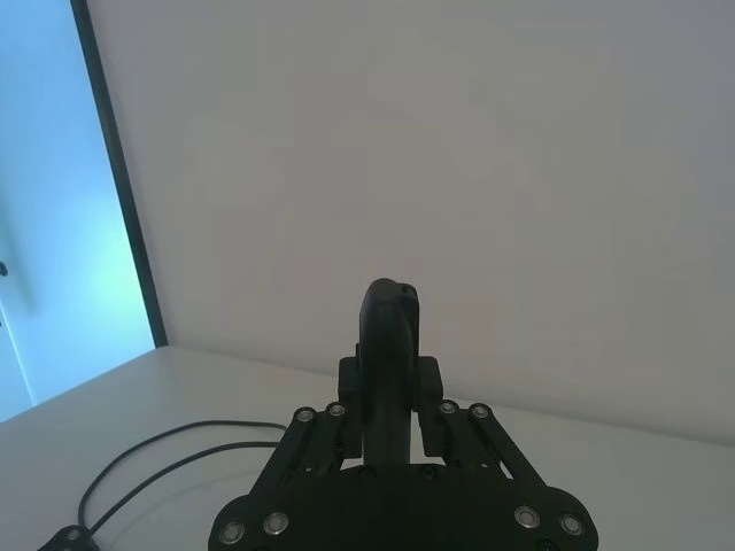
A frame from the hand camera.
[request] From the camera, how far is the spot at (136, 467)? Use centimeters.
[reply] 49.1 centimeters
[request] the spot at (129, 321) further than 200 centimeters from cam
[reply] No
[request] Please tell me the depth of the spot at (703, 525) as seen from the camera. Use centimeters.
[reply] 36.6 centimeters
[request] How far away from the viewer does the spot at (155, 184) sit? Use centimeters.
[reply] 74.2 centimeters
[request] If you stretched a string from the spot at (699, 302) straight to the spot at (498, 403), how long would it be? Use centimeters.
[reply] 25.6 centimeters
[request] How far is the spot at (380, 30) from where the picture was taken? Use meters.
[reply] 0.510 meters
